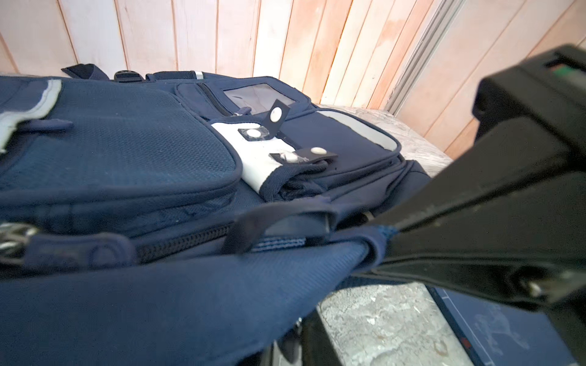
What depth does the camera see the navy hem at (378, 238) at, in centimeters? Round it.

8

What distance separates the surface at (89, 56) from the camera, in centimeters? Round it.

33

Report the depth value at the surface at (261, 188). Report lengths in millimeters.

130

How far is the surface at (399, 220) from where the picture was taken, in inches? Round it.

3

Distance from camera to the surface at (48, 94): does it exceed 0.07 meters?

yes

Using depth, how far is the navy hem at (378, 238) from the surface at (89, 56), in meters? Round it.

0.48

